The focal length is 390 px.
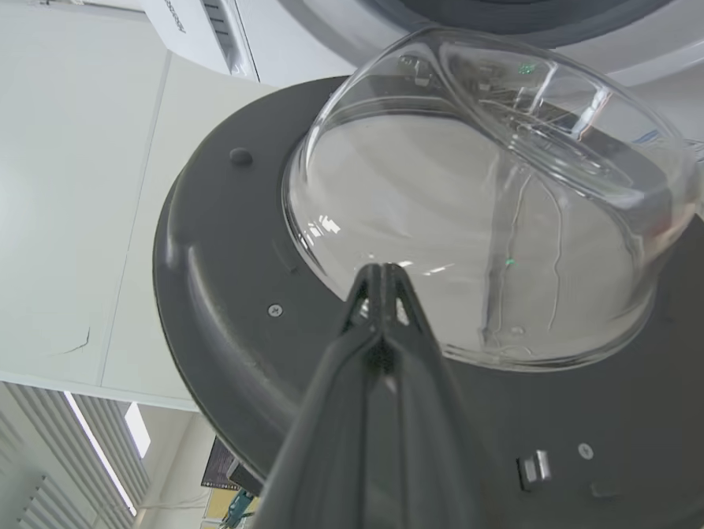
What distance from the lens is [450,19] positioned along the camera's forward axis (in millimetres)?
414

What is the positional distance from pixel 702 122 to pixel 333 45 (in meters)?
0.489

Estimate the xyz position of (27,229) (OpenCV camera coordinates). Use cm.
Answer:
(-85.3, -9.3, 105.1)

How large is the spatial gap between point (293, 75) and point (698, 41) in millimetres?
460

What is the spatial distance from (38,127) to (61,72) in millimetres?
170

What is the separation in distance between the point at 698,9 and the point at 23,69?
1493mm

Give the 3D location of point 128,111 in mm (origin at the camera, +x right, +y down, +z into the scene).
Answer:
(-612, -418, 1081)

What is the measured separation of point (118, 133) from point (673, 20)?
1198 millimetres

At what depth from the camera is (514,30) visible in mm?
411

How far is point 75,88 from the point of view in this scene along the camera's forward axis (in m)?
1.087

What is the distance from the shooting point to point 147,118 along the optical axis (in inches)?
42.61

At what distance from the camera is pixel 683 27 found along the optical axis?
1.130 ft

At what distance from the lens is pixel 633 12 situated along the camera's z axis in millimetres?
347

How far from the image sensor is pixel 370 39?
18.08 inches

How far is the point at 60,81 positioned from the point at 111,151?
0.261 meters

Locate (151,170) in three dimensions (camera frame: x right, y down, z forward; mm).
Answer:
(-537, -254, 1068)

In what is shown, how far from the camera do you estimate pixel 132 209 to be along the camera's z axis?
1.063 m

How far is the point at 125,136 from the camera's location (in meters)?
1.073
